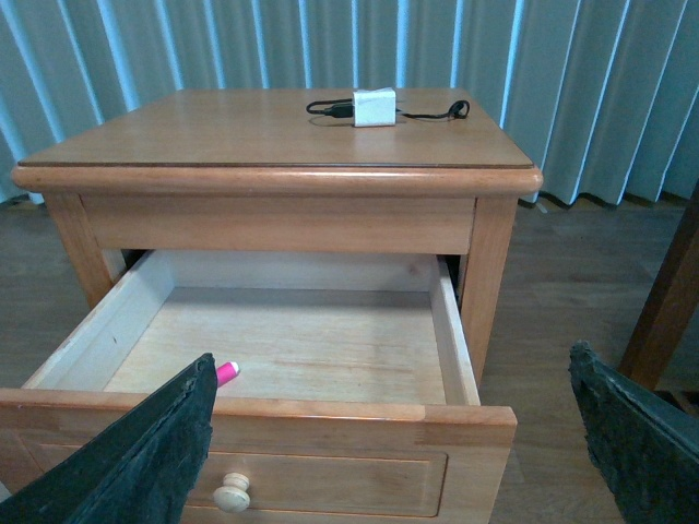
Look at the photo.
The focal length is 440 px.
From the tips of the fingers, how far forward along the approach axis is the open light-brown wooden drawer at (452, 326)? Answer in a sentence.

The gripper's remaining advance to be level with the open light-brown wooden drawer at (452, 326) is 22.9 centimeters.

what's the side-to-side gap from the fingers to the open light-brown wooden drawer at (452, 326)
Answer in a sentence.

Measured left/right from the fingertips, the open light-brown wooden drawer at (452, 326) sits 8.1 centimeters right.

